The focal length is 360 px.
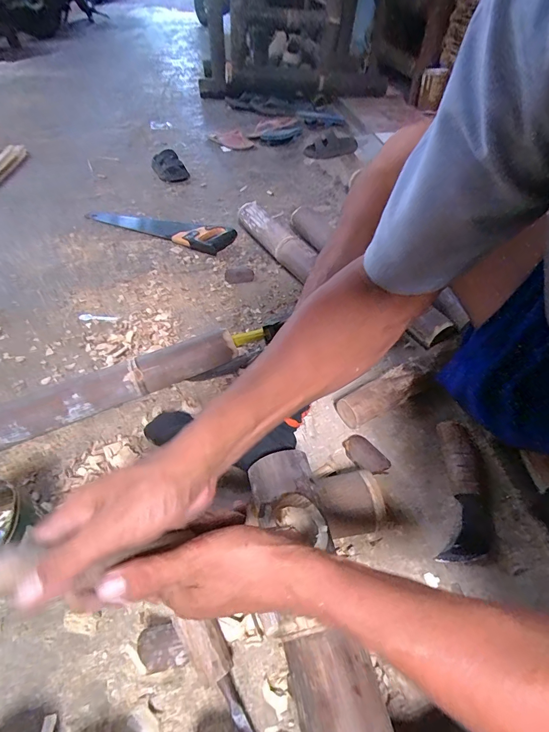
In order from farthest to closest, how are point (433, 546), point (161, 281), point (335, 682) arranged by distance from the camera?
point (161, 281) → point (433, 546) → point (335, 682)

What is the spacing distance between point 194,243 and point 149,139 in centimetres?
69.2

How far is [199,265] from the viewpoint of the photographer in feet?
2.946

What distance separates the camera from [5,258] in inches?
34.25

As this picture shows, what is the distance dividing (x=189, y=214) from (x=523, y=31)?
3.168 ft

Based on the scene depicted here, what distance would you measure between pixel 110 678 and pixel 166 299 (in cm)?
64.7

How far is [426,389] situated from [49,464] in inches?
24.56

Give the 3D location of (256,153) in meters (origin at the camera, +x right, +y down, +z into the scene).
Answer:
(-0.065, -0.769, 1.296)

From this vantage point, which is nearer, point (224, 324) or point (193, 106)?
point (224, 324)

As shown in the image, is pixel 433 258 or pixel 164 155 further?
pixel 164 155

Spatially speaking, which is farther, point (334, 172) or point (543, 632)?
point (334, 172)

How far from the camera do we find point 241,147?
4.302 ft

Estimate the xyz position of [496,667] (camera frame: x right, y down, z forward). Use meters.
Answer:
(0.114, 0.155, 0.184)

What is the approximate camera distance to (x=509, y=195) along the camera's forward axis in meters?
0.220

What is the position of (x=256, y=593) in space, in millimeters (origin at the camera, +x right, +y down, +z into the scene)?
(-12, 150, 235)

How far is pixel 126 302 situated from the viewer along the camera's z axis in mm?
796

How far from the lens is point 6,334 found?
0.721m

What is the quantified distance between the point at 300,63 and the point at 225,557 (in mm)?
2060

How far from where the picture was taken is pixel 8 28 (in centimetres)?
145.2

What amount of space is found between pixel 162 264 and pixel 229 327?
291 millimetres

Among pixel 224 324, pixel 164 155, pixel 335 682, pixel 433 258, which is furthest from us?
pixel 164 155

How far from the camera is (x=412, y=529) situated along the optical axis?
19.80 inches

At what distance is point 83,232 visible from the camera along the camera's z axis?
937mm
